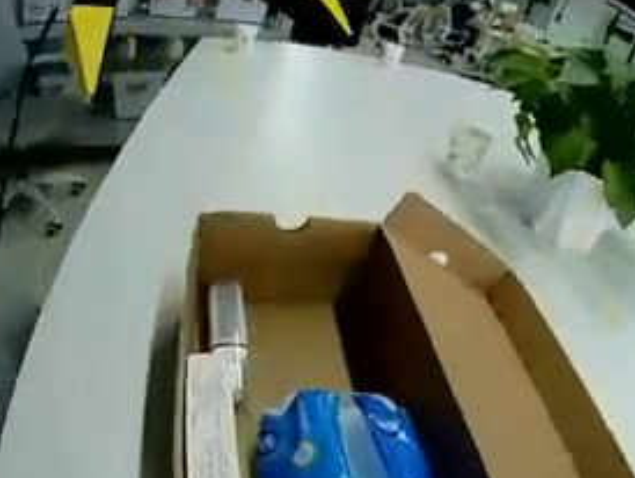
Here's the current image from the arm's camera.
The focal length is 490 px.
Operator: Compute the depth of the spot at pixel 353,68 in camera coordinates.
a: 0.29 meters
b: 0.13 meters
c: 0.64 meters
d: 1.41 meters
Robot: d
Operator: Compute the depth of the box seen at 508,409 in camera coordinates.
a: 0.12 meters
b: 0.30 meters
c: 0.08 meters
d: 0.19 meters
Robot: b
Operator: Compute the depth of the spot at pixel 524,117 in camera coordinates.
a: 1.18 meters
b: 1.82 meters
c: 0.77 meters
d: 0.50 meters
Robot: c
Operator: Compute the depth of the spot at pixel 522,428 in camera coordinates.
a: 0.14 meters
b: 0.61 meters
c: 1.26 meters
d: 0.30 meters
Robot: d
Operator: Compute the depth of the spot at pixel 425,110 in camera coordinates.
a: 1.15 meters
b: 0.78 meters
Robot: a
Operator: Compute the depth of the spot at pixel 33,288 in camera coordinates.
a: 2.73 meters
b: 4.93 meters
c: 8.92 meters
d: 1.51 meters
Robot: d
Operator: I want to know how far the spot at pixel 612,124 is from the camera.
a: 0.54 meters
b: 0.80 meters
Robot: a
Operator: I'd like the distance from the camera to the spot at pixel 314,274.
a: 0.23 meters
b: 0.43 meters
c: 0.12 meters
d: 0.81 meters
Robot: b
